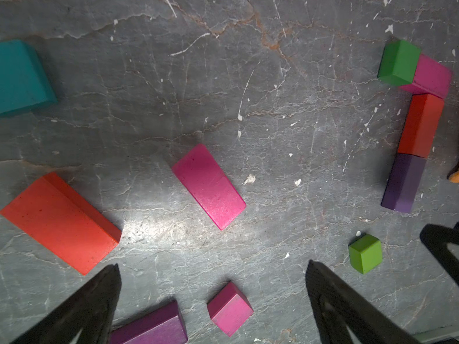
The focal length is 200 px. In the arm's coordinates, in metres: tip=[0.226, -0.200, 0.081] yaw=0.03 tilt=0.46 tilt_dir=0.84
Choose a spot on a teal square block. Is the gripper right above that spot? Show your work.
Teal square block: pixel (5, 77)
Going straight down, the gripper lands at: (186, 221)
Error right in the picture: about -0.096 m
Error up in the picture: about 0.093 m
Picture right, in the arm's axes = (cos(yaw), sin(yaw)) = (cos(0.03), sin(0.03)) = (1.000, 0.030)
Picture up, in the arm's axes = (-sin(yaw), cos(yaw)) = (-0.030, 1.000)
Move = error right * picture right + error up * picture up = -0.096 * (1.000, 0.030) + 0.093 * (-0.030, 1.000) = (-0.099, 0.090) m
Goal = tip + move = (0.226, -0.200) + (-0.099, 0.090) = (0.127, -0.110) m
Distance to move = sqrt((-0.099)^2 + 0.090^2) = 0.134 m
Lined up (within 0.02 m)? 0.134 >= 0.02, so no
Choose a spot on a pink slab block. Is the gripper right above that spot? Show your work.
Pink slab block: pixel (208, 185)
Going straight down, the gripper lands at: (186, 221)
Error right in the picture: about 0.014 m
Error up in the picture: about 0.030 m
Picture right, in the arm's axes = (cos(yaw), sin(yaw)) = (cos(0.03), sin(0.03)) = (1.000, 0.030)
Picture up, in the arm's axes = (-sin(yaw), cos(yaw)) = (-0.030, 1.000)
Move = error right * picture right + error up * picture up = 0.014 * (1.000, 0.030) + 0.030 * (-0.030, 1.000) = (0.013, 0.030) m
Goal = tip + move = (0.226, -0.200) + (0.013, 0.030) = (0.239, -0.170) m
Distance to move = sqrt(0.013^2 + 0.030^2) = 0.033 m
Lined up (within 0.02 m)? 0.033 >= 0.02, so no
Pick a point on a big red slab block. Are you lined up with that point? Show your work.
Big red slab block: pixel (59, 222)
Going straight down, the gripper lands at: (186, 221)
Error right in the picture: about -0.082 m
Error up in the picture: about 0.015 m
Picture right, in the arm's axes = (cos(yaw), sin(yaw)) = (cos(0.03), sin(0.03)) = (1.000, 0.030)
Picture up, in the arm's axes = (-sin(yaw), cos(yaw)) = (-0.030, 1.000)
Move = error right * picture right + error up * picture up = -0.082 * (1.000, 0.030) + 0.015 * (-0.030, 1.000) = (-0.082, 0.013) m
Goal = tip + move = (0.226, -0.200) + (-0.082, 0.013) = (0.144, -0.187) m
Distance to move = sqrt((-0.082)^2 + 0.013^2) = 0.083 m
Lined up (within 0.02 m)? 0.083 >= 0.02, so no
